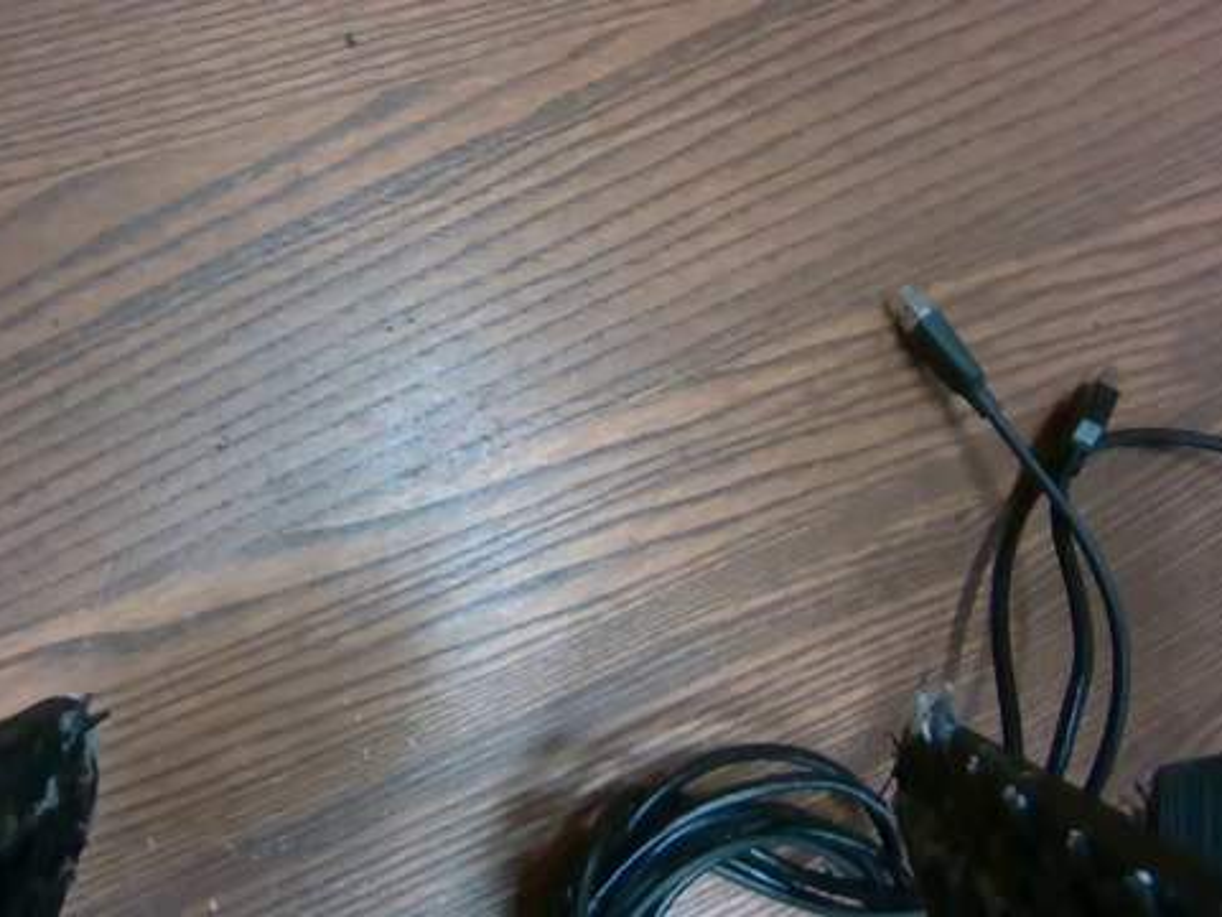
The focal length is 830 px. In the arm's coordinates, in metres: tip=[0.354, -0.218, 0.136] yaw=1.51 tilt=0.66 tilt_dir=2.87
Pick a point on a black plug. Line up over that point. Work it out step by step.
Black plug: at (1090, 406)
Spot straight below the gripper: (419, 673)
Offset right in the picture: about 0.219 m
Offset up in the picture: about 0.087 m
Picture right, in the arm's axes = (cos(yaw), sin(yaw)) = (cos(1.51), sin(1.51)) = (0.061, 0.998)
Picture up, in the arm's axes = (-sin(yaw), cos(yaw)) = (-0.998, 0.061)
Move = offset right * picture right + offset up * picture up = 0.219 * (0.061, 0.998) + 0.087 * (-0.998, 0.061) = (-0.073, 0.224) m
Target = tip + move = (0.354, -0.218) + (-0.073, 0.224) = (0.281, 0.006) m
Length of the move = sqrt((-0.073)^2 + 0.224^2) = 0.236 m
Lined up already (within 0.02 m)? 0.236 >= 0.02, so no
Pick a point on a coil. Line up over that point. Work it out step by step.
Coil: at (749, 829)
Spot straight below the gripper: (419, 673)
Offset right in the picture: about 0.090 m
Offset up in the picture: about -0.040 m
Picture right, in the arm's axes = (cos(yaw), sin(yaw)) = (cos(1.51), sin(1.51)) = (0.061, 0.998)
Picture up, in the arm's axes = (-sin(yaw), cos(yaw)) = (-0.998, 0.061)
Move = offset right * picture right + offset up * picture up = 0.090 * (0.061, 0.998) + (-0.040) * (-0.998, 0.061) = (0.045, 0.087) m
Target = tip + move = (0.354, -0.218) + (0.045, 0.087) = (0.399, -0.131) m
Length of the move = sqrt(0.045^2 + 0.087^2) = 0.098 m
Lined up already (within 0.02 m)? 0.098 >= 0.02, so no
